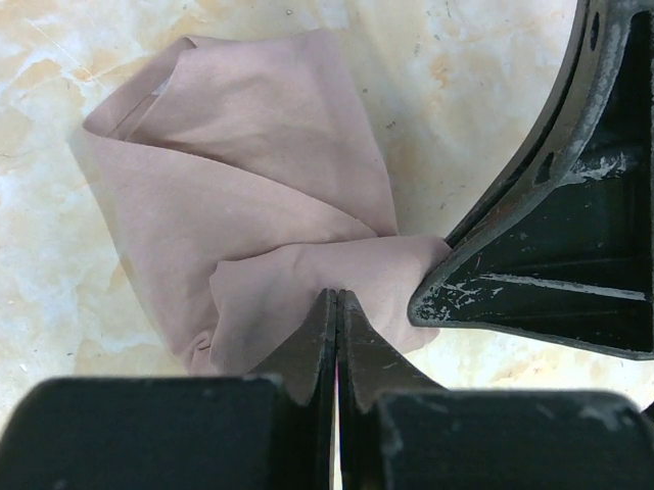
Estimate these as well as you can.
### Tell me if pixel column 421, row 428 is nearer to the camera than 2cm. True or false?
False.

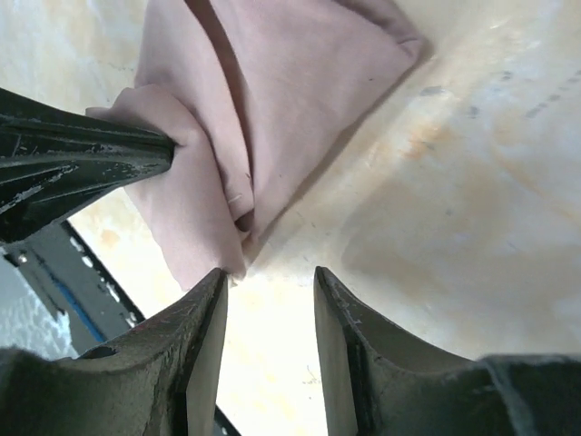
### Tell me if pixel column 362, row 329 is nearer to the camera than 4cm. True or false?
False.

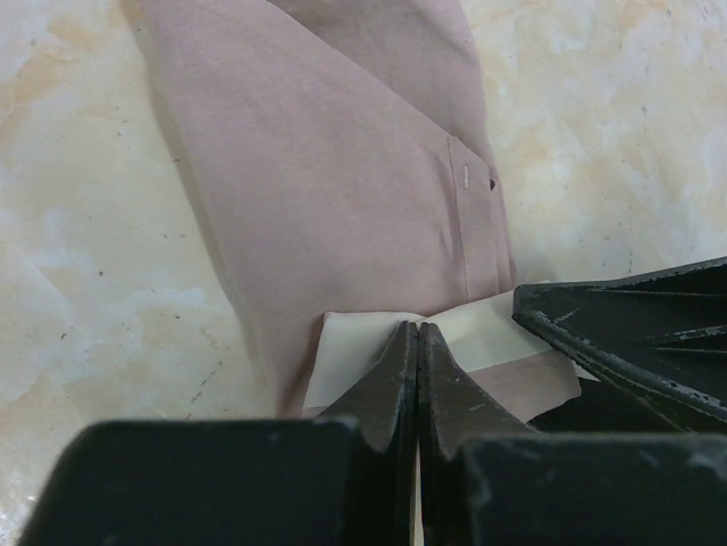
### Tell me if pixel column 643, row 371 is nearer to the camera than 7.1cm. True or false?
False.

